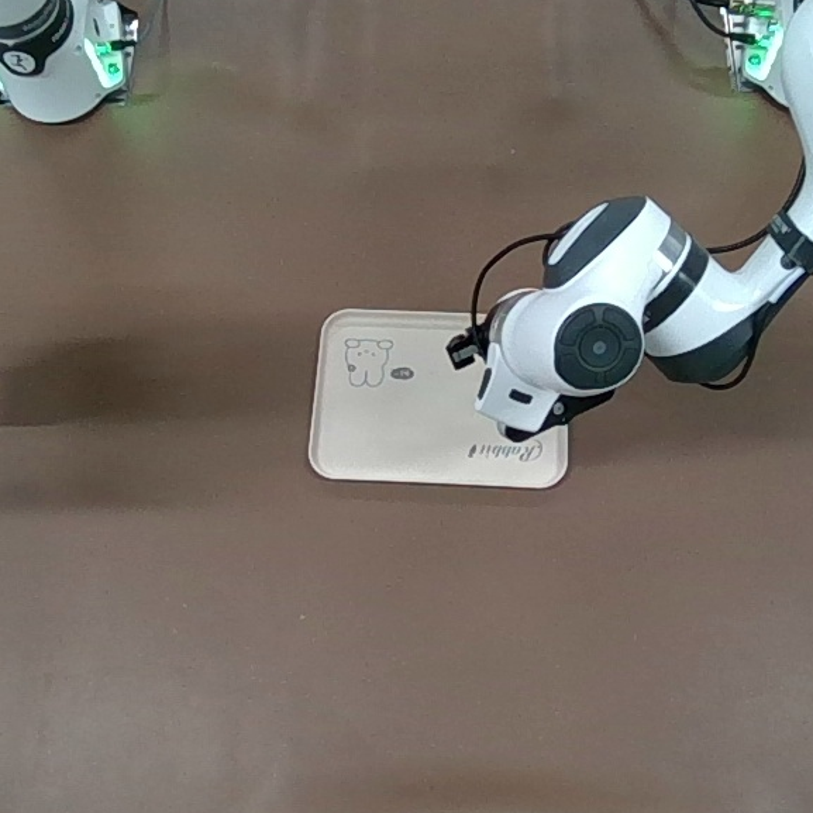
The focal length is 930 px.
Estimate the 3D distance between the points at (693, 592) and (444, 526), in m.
0.289
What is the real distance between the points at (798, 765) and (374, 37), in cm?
106.2
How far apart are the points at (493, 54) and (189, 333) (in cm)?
57.1
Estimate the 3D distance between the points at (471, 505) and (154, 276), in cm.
50.4
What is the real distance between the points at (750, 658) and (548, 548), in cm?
24.6
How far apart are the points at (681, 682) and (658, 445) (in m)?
0.269
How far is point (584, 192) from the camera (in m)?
1.237
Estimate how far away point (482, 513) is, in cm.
107.9
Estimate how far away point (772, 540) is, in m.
1.063
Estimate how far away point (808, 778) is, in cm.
97.6
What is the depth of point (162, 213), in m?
1.235
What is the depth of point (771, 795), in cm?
97.1
